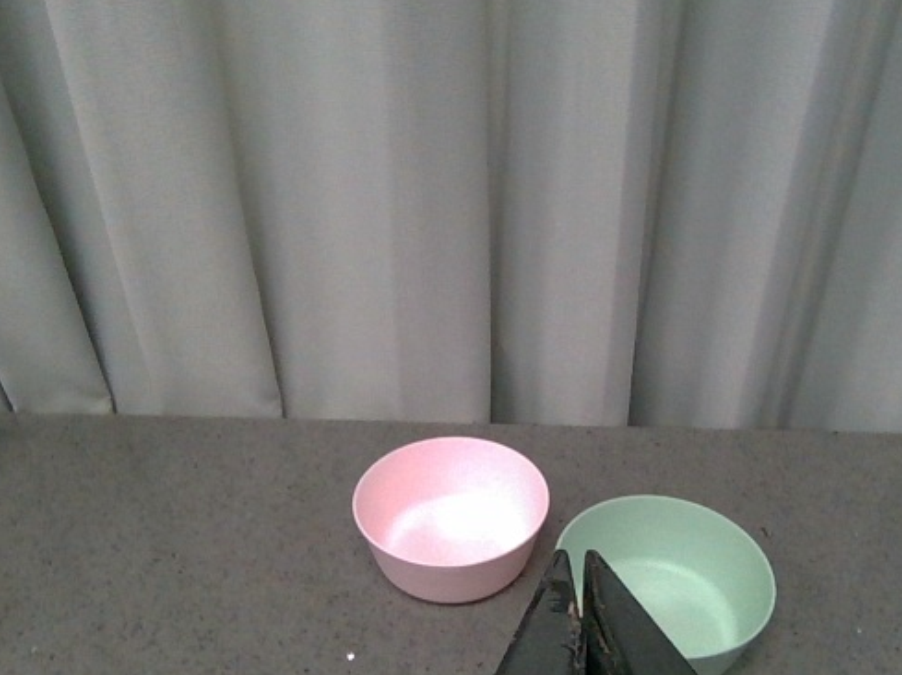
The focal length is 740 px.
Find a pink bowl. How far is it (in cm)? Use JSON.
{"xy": [449, 511], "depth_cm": 49.7}
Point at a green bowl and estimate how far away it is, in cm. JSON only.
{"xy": [694, 570], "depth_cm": 44.3}
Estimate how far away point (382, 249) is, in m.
0.517
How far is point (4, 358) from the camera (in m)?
0.568
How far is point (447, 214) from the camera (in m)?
0.505
